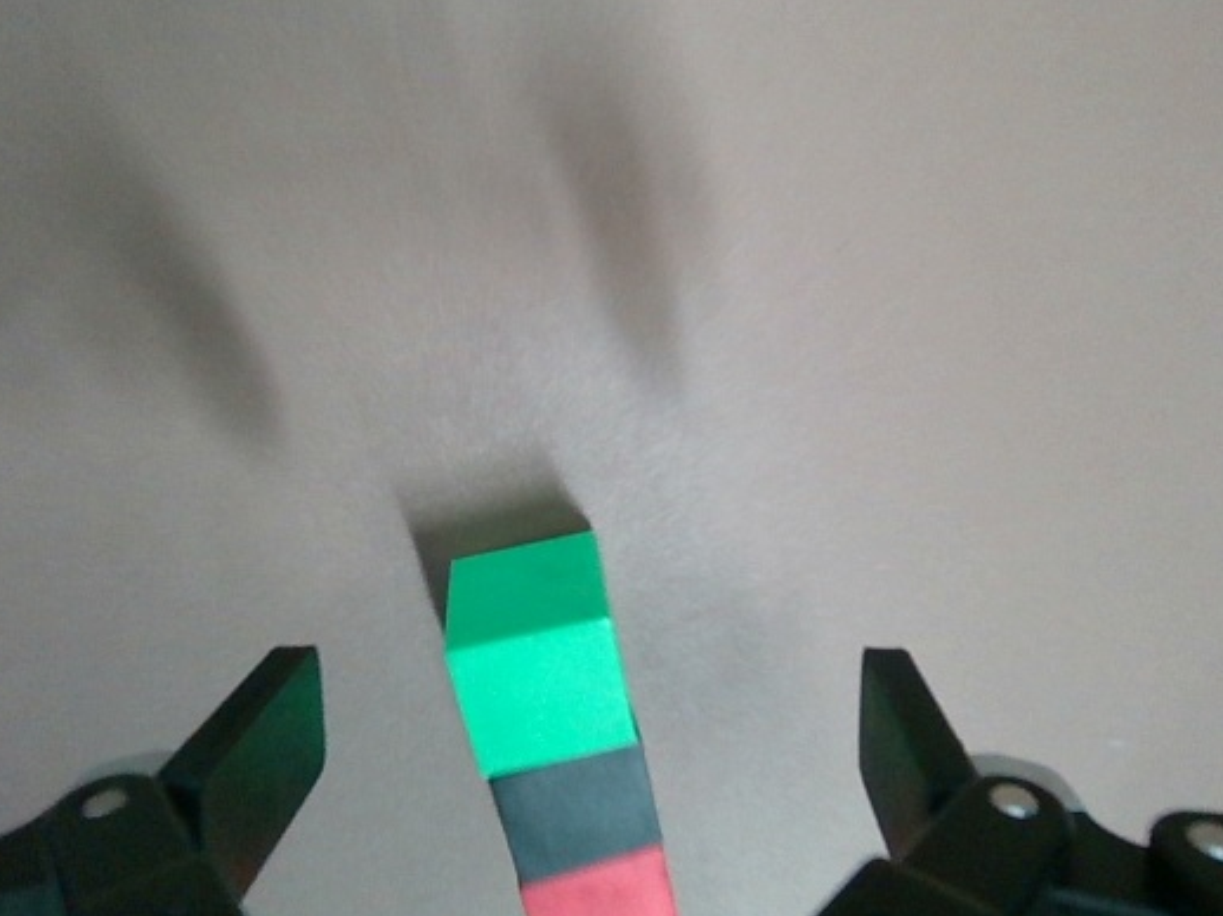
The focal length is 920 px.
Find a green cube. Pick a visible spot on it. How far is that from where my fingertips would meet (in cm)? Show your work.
Where the fingertips would meet: at (594, 707), depth ~ 16.4 cm
Green cube: at (532, 645), depth ~ 18.2 cm
Ahead = object depth - fingertip depth = 18.2 - 16.4 = 1.8 cm
Right of the fingertips ~ -1.3 cm
Down from the fingertips ~ -0.6 cm
Straight-line distance = sqrt(ahead**2 + right**2 + down**2) = sqrt(1.8**2 + (-1.3)**2 + (-0.6)**2) = 2.3 cm
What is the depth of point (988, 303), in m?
0.225
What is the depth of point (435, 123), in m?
0.189
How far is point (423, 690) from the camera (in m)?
0.228
